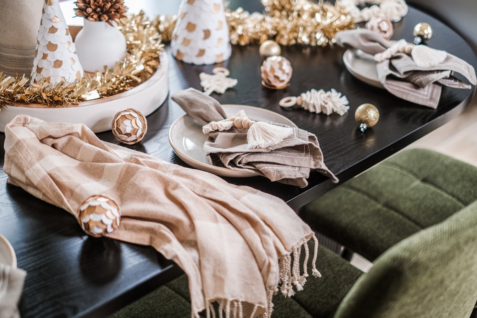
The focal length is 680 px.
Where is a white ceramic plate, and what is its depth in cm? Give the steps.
Location: (195, 138)
Endpoints: (174, 150), (288, 118)
Apparent span = sqrt((288 - 174)^2 + (150 - 118)^2) = 118 px
Physical span ≈ 23.1 cm
Depth = focal length * physical span / apparent span = 680 * 23.1 / 118 = 133.1 cm
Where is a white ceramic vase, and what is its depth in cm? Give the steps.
Location: (99, 46)
Endpoints: (88, 20), (108, 68)
Apparent span = sqrt((108 - 88)^2 + (68 - 20)^2) = 52 px
Physical span ≈ 11.1 cm
Depth = focal length * physical span / apparent span = 680 * 11.1 / 52 = 145.2 cm
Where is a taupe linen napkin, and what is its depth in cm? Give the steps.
Location: (255, 159)
Endpoints: (171, 97), (335, 182)
Apparent span = sqrt((335 - 171)^2 + (182 - 97)^2) = 185 px
Physical span ≈ 33.8 cm
Depth = focal length * physical span / apparent span = 680 * 33.8 / 185 = 124.2 cm
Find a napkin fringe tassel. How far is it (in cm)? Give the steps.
Location: (266, 134)
Endpoints: (246, 137), (293, 131)
Apparent span = sqrt((293 - 246)^2 + (137 - 131)^2) = 47 px
Physical span ≈ 8.6 cm
Depth = focal length * physical span / apparent span = 680 * 8.6 / 47 = 124.4 cm
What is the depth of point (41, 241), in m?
1.11
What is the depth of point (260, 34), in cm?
180.9
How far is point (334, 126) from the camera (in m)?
1.43
